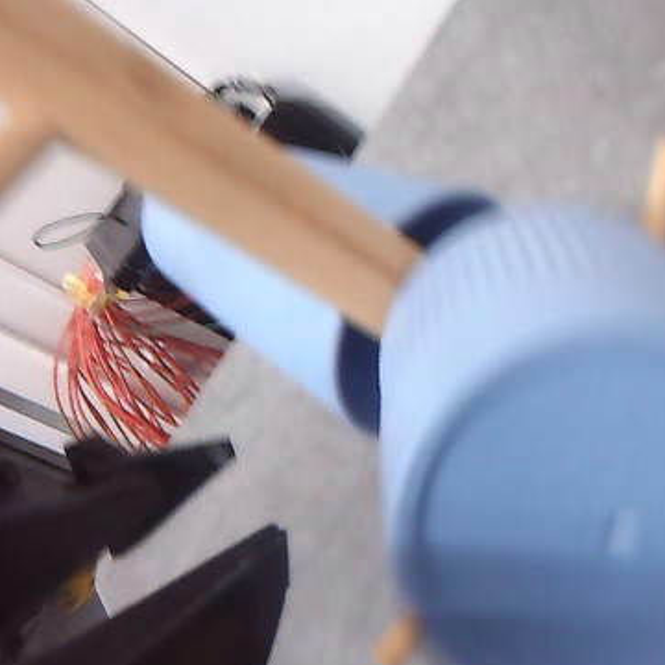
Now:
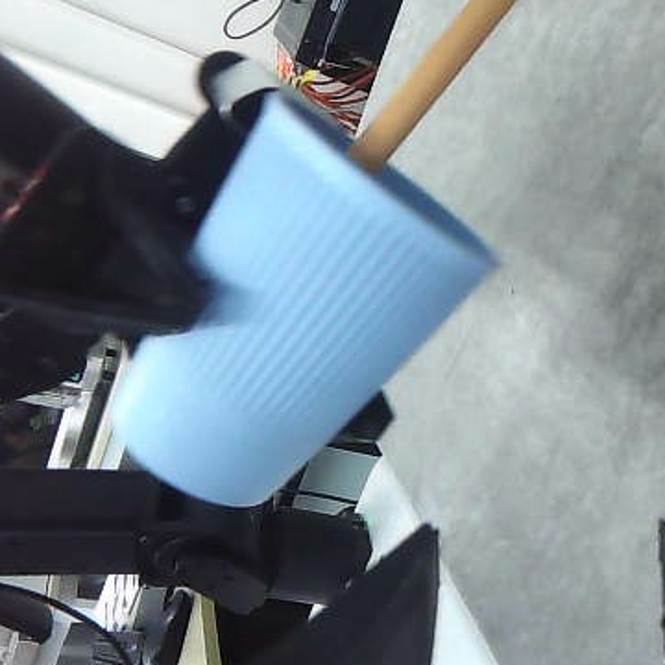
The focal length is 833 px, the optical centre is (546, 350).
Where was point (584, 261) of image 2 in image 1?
hidden
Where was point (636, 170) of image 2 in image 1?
hidden
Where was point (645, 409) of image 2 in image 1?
out of view
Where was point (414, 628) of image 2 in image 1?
on the gripper
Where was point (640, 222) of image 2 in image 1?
hidden
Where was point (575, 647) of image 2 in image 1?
out of view
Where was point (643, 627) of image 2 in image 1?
out of view
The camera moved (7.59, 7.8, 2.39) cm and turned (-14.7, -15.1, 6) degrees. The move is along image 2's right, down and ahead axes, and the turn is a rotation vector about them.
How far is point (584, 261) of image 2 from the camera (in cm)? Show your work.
In image 1: hidden, so can't triangulate
Depth by eye ≈ 43.7 cm
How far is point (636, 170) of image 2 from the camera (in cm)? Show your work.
In image 1: hidden, so can't triangulate
Depth by eye ≈ 41.8 cm
